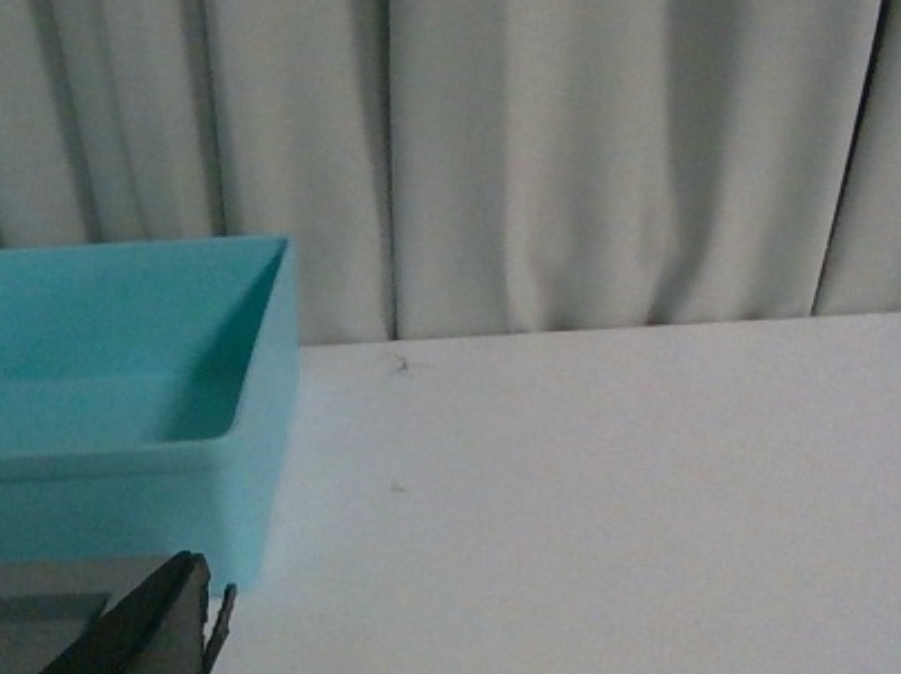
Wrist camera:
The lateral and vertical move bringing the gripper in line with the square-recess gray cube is 194 millimetres left and 201 millimetres down.
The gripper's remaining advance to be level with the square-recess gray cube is 181 millimetres.
